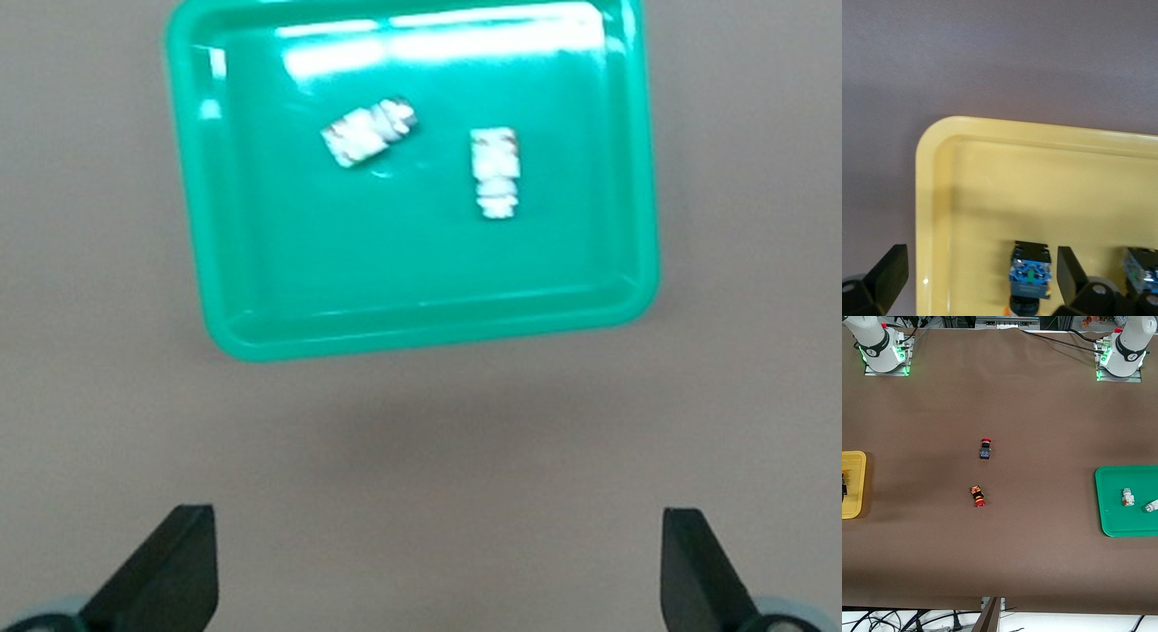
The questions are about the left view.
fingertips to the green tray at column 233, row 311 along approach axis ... 387 mm
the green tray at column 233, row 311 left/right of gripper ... left
